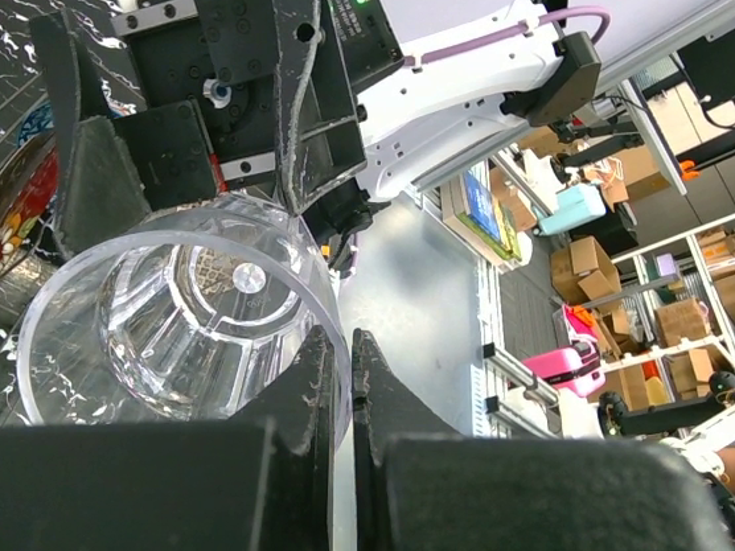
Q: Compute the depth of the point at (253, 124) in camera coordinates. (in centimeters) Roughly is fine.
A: roughly 26 cm
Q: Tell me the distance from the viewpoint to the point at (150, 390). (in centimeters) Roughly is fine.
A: roughly 15 cm
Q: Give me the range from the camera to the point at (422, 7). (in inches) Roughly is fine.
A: roughly 30 in
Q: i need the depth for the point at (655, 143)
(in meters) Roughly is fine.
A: roughly 1.07 m
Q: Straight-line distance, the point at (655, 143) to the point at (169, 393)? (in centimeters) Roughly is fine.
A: roughly 117 cm
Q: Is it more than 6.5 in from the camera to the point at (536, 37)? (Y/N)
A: Y
